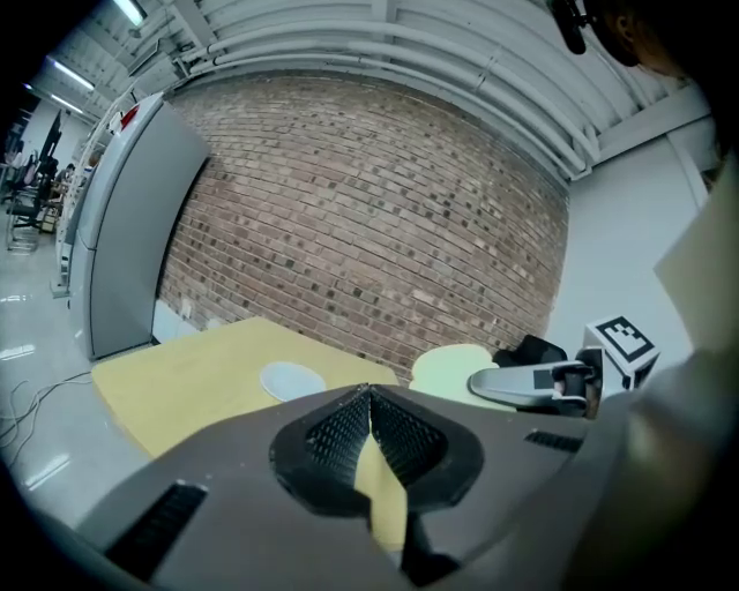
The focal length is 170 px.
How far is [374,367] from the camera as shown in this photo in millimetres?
679

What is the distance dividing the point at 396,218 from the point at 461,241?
389 mm

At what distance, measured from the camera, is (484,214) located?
2.928 ft

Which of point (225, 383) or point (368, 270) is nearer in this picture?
point (225, 383)

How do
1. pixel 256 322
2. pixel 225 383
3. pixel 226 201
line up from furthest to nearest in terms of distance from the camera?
1. pixel 226 201
2. pixel 256 322
3. pixel 225 383

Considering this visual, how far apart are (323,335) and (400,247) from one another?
2.015ft

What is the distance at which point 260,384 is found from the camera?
12.68 inches

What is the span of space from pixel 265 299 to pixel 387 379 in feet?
2.48

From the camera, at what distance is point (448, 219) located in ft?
2.91

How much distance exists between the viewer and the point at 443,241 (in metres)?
0.89

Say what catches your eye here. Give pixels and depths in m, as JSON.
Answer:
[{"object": "plate", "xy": [291, 378], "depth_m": 0.386}]

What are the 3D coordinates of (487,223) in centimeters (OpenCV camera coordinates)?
(72.1, -44.4, 89.6)

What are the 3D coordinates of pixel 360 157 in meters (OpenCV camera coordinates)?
(-0.048, -0.810, 0.858)

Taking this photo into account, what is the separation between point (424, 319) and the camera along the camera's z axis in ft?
2.98

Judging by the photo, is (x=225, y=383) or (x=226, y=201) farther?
(x=226, y=201)

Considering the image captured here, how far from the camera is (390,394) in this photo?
9.2cm

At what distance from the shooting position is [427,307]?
2.970ft

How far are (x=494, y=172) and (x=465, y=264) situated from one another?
0.73m
